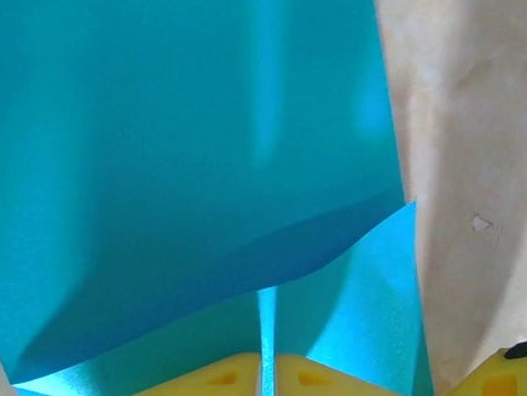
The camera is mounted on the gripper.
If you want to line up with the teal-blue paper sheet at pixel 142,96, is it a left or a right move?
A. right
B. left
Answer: B
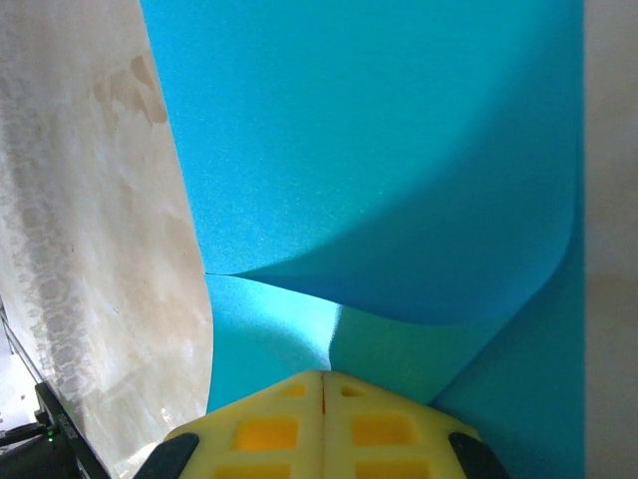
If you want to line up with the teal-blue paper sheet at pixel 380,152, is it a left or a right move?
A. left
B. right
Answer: B
